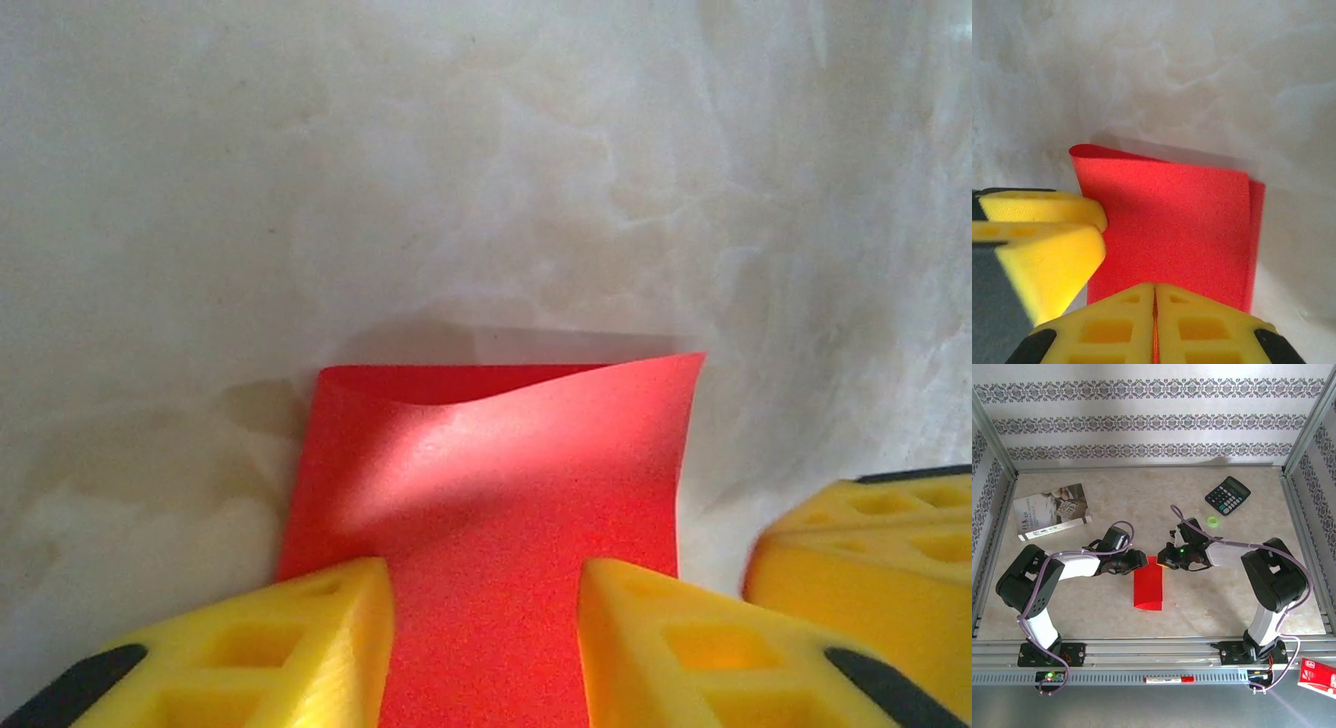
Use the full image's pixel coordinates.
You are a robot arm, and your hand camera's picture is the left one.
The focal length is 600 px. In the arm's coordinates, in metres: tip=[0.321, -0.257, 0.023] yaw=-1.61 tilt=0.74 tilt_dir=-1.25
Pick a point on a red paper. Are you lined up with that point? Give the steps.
Red paper: pixel (500, 485)
Spot straight below the gripper: (443, 561)
Gap right in the picture ≈ 0.012 m
Gap up in the picture ≈ 0.010 m
Picture right, in the arm's axes = (cos(yaw), sin(yaw)) = (cos(-1.61), sin(-1.61)) = (-0.039, -0.999)
Picture up, in the arm's axes = (-sin(yaw), cos(yaw)) = (0.999, -0.039)
Move = gap right * picture right + gap up * picture up = 0.012 * (-0.039, -0.999) + 0.010 * (0.999, -0.039) = (0.010, -0.012) m
Goal = tip + move = (0.321, -0.257) + (0.010, -0.012) = (0.331, -0.269) m
Distance to move = sqrt(0.010^2 + (-0.012)^2) = 0.016 m
Lined up (within 0.02 m)? 0.016 < 0.02, so yes
